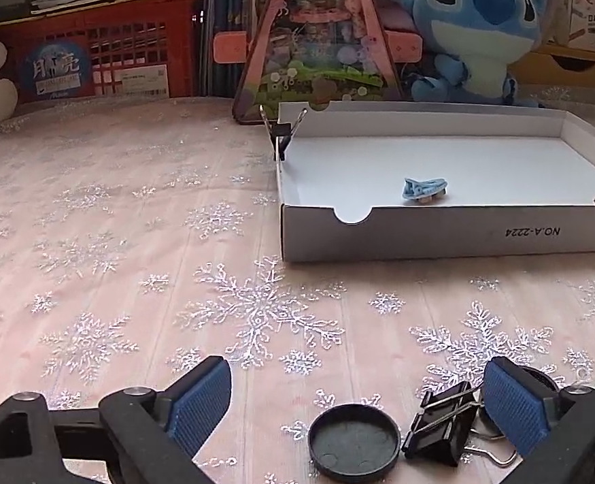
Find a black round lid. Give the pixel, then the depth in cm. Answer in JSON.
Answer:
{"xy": [355, 443], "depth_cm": 17.8}

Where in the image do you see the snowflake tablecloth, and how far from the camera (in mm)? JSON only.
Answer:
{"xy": [24, 290], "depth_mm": 265}

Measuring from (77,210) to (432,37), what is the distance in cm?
40.6

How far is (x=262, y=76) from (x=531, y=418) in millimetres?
481

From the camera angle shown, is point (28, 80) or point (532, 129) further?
point (28, 80)

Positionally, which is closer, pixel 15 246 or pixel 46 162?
pixel 15 246

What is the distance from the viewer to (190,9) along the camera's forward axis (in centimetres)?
55.9

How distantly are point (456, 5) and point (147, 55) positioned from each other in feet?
1.208

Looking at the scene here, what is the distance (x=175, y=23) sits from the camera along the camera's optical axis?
561 millimetres

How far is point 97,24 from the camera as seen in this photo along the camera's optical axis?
21.97 inches

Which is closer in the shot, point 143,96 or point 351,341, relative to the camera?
point 351,341

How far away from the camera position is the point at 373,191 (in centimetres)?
36.8

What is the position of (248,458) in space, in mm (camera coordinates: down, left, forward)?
(80, 20, 176)

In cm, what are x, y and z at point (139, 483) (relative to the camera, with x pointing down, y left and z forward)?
(3.8, 2.6, 7.2)

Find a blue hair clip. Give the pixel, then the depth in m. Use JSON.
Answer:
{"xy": [423, 189], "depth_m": 0.345}

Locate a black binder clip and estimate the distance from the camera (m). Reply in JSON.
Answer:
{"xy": [284, 133], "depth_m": 0.384}

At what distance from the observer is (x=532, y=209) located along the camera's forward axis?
273 mm

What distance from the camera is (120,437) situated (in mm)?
80

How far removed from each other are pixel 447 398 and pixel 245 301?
117mm

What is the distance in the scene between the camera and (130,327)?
9.45 inches

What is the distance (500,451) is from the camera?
170mm
